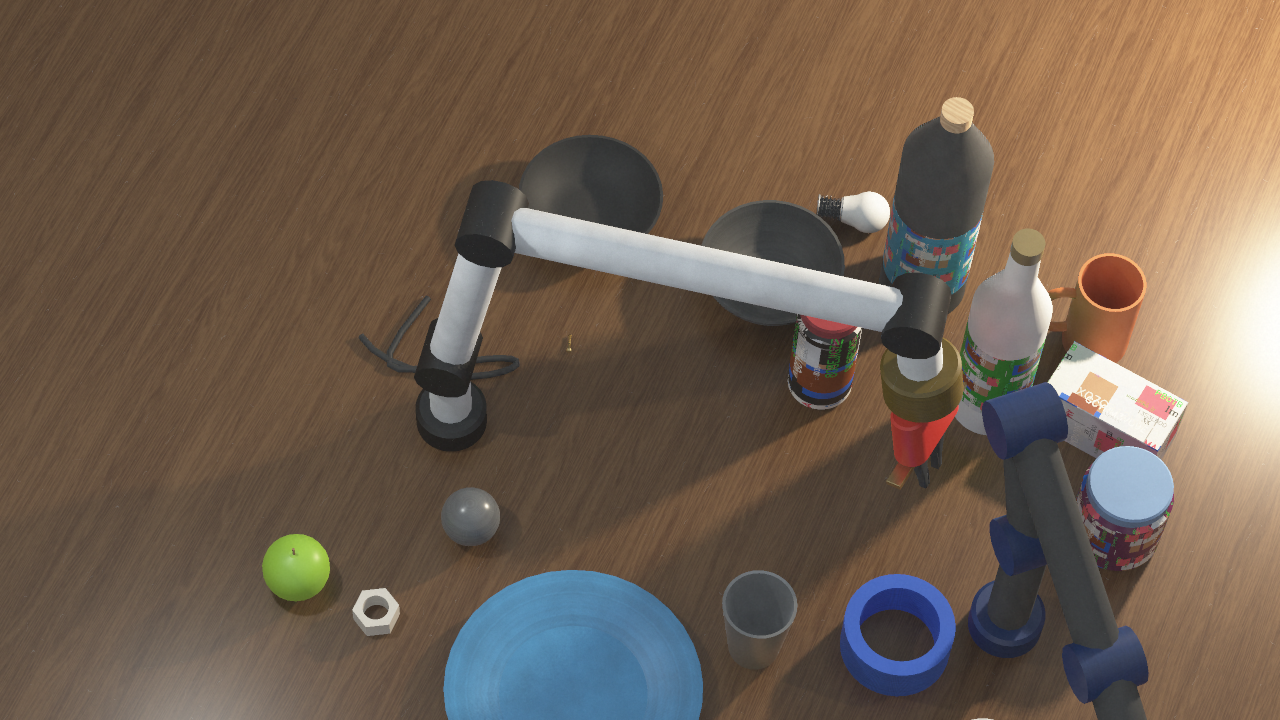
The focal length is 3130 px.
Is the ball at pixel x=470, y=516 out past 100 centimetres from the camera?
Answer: yes
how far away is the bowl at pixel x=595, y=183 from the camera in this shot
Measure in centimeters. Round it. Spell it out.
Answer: three hundred twenty-three centimetres
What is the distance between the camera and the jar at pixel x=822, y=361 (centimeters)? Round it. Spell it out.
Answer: three hundred two centimetres
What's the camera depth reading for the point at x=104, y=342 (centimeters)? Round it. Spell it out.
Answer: three hundred thirteen centimetres
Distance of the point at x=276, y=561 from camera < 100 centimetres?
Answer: no
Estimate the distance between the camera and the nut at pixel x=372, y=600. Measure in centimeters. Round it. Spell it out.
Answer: two hundred ninety-eight centimetres
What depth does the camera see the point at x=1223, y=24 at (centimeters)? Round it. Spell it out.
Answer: three hundred thirty-six centimetres
